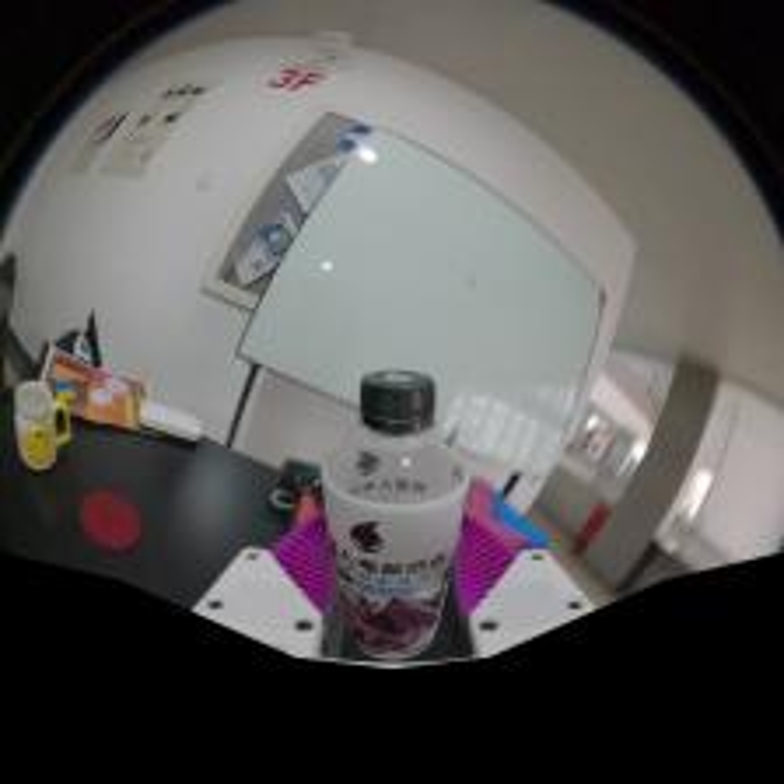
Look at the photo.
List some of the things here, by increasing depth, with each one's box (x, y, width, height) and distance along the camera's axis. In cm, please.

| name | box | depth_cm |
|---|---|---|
| white eraser | [140, 402, 63, 39] | 41.7 |
| white whiteboard | [238, 130, 364, 342] | 85.1 |
| gray bulletin board | [203, 112, 161, 200] | 101.3 |

